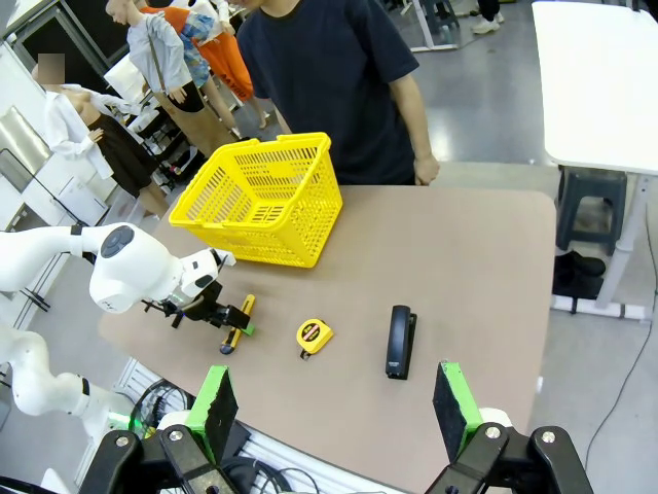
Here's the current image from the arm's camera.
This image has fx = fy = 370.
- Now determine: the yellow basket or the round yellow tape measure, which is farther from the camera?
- I'd go with the yellow basket.
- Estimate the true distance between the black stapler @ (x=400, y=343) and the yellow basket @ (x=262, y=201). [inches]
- 23 in
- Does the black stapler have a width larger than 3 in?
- No.
